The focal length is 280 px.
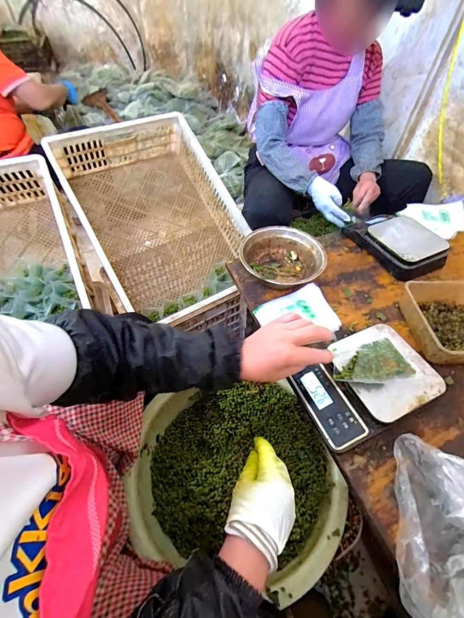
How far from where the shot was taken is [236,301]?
894 mm

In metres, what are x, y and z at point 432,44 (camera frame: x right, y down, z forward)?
(0.599, -0.792, 0.834)

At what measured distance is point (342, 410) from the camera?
1.441ft

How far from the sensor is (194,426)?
1.959ft

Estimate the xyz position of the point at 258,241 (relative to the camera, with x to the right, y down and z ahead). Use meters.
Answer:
(0.063, -0.162, 0.673)

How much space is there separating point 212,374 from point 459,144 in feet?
3.418

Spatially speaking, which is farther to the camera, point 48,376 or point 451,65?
point 451,65

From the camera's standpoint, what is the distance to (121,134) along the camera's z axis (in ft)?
2.928

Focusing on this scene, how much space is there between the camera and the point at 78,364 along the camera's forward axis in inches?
12.30

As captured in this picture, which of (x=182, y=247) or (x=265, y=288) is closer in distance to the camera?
(x=265, y=288)

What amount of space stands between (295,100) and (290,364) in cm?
85.5

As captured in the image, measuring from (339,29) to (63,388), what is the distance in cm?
112.6

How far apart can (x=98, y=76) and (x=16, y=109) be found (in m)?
1.301

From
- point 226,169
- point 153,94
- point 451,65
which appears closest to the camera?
point 451,65

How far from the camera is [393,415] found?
41.1 centimetres

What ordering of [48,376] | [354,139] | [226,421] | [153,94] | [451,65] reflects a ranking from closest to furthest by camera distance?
[48,376] → [226,421] → [451,65] → [354,139] → [153,94]

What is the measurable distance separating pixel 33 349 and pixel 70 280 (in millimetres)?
534

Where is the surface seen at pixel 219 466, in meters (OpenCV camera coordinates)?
(-0.025, 0.309, 0.549)

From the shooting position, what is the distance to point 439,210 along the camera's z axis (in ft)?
2.577

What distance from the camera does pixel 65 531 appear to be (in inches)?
8.78

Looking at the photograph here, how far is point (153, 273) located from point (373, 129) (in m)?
0.905

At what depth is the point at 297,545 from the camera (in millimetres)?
457

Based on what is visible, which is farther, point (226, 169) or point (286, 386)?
point (226, 169)
